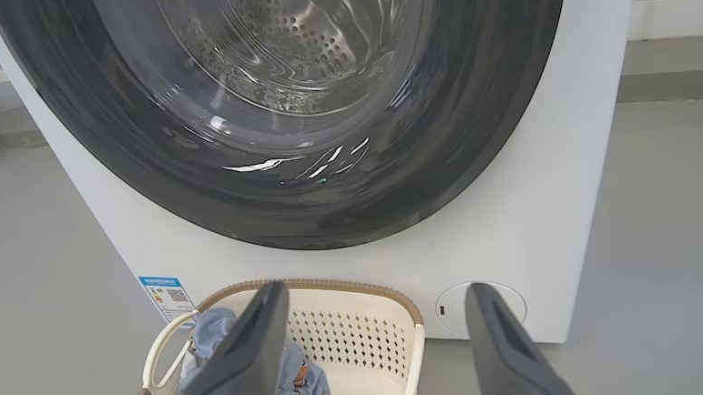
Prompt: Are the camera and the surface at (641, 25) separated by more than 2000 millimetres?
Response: no

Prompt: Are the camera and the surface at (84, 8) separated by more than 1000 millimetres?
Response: no

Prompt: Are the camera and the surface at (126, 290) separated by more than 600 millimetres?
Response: yes

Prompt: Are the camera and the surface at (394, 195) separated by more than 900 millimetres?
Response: no

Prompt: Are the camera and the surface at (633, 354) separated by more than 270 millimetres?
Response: yes

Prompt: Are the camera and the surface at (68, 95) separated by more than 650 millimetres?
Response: no

